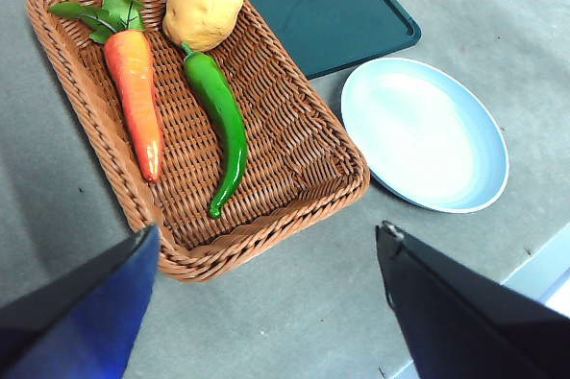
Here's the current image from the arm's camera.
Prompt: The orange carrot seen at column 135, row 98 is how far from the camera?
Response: 36.5 cm

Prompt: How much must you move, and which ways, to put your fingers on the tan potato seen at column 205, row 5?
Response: 6.0 cm left, 5.5 cm up, 31.5 cm forward

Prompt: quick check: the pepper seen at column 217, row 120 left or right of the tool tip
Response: left

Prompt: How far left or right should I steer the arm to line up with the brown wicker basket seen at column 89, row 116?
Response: 13.3 cm left

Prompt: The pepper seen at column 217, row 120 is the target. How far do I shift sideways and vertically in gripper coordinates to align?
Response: 4.7 cm left, 4.1 cm down

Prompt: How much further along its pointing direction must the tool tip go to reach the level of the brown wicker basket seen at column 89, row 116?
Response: 20.5 cm

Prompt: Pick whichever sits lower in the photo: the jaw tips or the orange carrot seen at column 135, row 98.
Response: the jaw tips

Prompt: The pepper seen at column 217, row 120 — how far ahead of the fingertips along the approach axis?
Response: 26.7 cm

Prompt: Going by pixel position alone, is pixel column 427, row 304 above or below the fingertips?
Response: below

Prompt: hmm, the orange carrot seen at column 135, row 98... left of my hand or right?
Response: left

